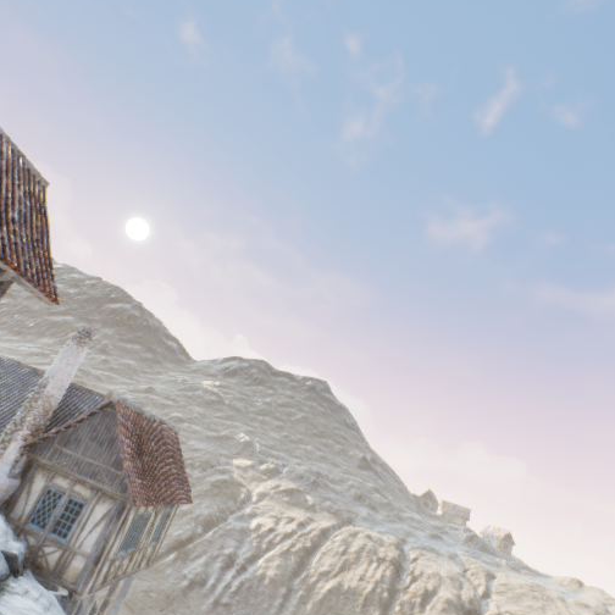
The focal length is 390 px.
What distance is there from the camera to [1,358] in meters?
17.6

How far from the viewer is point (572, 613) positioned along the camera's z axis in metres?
41.4

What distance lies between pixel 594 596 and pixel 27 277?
246ft

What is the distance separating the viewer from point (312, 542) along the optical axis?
44487 millimetres

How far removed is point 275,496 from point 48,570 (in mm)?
47417

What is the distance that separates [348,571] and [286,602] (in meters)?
8.67

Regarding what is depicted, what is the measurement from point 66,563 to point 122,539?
177 cm

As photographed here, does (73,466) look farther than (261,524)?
No

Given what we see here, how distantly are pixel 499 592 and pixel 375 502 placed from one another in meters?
29.7

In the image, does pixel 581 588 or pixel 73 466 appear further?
pixel 581 588

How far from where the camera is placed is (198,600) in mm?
30705

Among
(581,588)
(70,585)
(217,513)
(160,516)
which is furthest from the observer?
(581,588)

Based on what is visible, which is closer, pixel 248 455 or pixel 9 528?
pixel 9 528

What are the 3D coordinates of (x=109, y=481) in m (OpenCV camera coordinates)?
(-6.91, 6.08, 12.83)

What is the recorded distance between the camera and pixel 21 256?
7.76 meters

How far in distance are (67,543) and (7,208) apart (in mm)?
10792

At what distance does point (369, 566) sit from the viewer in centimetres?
4134

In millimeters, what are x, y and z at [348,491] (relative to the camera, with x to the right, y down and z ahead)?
(7370, 34094, 69754)

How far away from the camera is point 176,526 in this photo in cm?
3886

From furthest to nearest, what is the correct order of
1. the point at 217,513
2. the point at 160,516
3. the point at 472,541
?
the point at 472,541, the point at 217,513, the point at 160,516

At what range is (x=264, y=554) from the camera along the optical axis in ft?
130

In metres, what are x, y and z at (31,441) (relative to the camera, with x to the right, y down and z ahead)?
(-9.80, 4.77, 13.07)

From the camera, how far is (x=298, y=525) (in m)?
47.6
